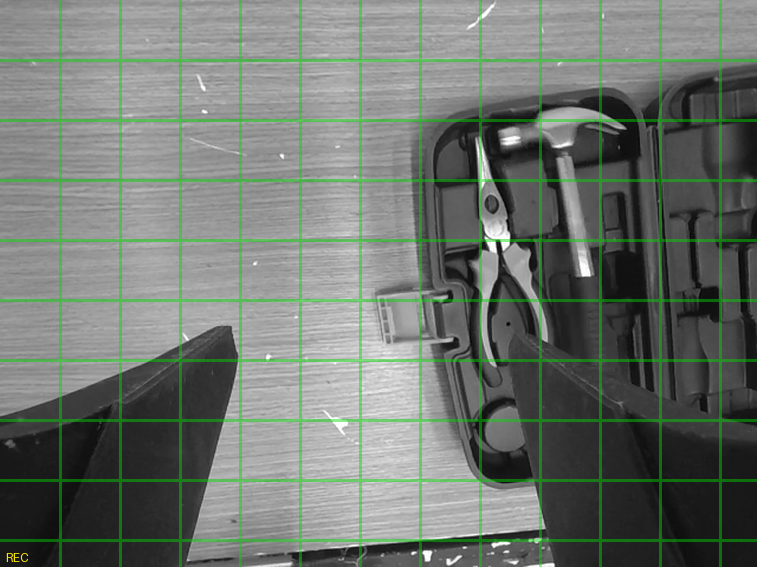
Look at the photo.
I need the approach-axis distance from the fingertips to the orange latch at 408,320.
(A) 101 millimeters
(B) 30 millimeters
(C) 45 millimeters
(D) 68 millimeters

(A) 101 millimeters

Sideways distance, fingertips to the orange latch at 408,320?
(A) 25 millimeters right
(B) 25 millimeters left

(A) 25 millimeters right

